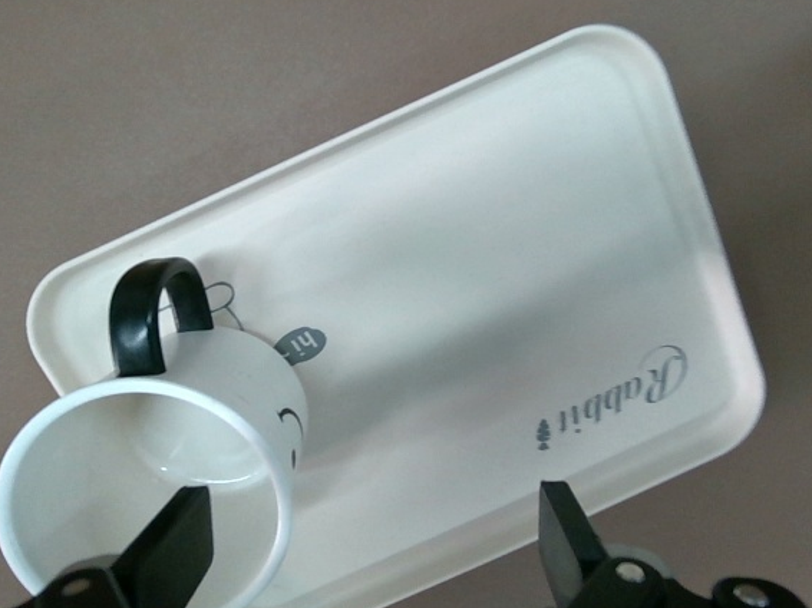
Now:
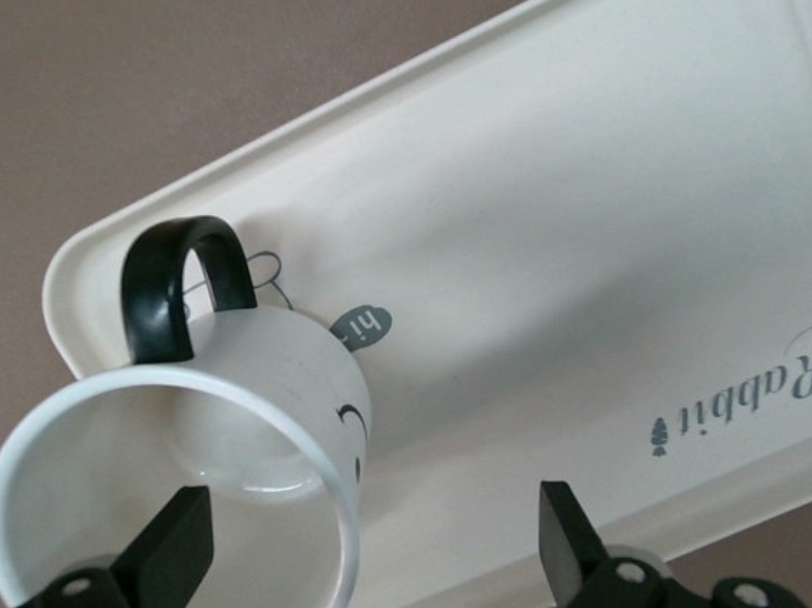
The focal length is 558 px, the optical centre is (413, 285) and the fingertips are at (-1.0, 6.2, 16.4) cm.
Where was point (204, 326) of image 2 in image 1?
[170, 344]
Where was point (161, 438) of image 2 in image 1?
[128, 438]
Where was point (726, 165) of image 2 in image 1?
[591, 220]
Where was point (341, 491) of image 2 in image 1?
[280, 480]
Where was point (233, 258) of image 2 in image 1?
[195, 291]
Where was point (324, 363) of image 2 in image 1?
[269, 375]
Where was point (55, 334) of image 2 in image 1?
[36, 351]
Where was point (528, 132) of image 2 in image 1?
[436, 191]
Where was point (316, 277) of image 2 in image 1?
[263, 304]
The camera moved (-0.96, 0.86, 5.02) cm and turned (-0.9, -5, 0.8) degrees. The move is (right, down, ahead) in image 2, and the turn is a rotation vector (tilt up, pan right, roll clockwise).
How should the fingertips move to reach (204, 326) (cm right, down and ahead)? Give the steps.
Match in image 1: (170, 344)
Lens distortion: small
With the camera's turn undone = (170, 344) rotated by (0.9, 5, -0.8) degrees = (227, 336)
Shift in x = 227 - 204 = 23 px
Pixels from centre = 227 - 413 = -186 px
Depth = (focal length * move right - pixels from centre * move ahead) / shift = (558 * (-0.96) - (-186) * 5.02) / 23 = (-535.68 - (-933.72)) / 23 = 398.04 / 23 = 17.3 cm
Right of the camera = (x - centre x) * depth / focal length = (204 - 413) * 17.3 / 558 = -6.5 cm
Down from the camera = (y - centre y) * depth / focal length = (326 - 285) * 17.3 / 558 = 1.3 cm
Offset = (right, down, depth) - fingertips = (-6.5, 1.3, 17.3) - (-1.0, 6.2, 16.4) = (-5.5, -4.9, 0.9) cm
Between the fingers? no
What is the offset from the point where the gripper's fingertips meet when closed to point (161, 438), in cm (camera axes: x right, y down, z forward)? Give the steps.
Match in image 1: (128, 438)
Lens distortion: small
With the camera's turn undone = (128, 438) rotated by (0.9, 5, -0.8) degrees = (190, 426)
Shift in x = 190 - 161 = 29 px
Pixels from centre = 190 - 413 = -223 px
Depth = (focal length * move right - pixels from centre * move ahead) / shift = (558 * (-0.96) - (-223) * 5.02) / 29 = (-535.68 - (-1119.46)) / 29 = 583.78 / 29 = 20.1 cm
Right of the camera ≈ -9.2 cm
Down from the camera ≈ 5.6 cm
Offset = (right, down, depth) - fingertips = (-9.2, 5.6, 20.1) - (-1.0, 6.2, 16.4) = (-8.2, -0.6, 3.7) cm
Between the fingers? no
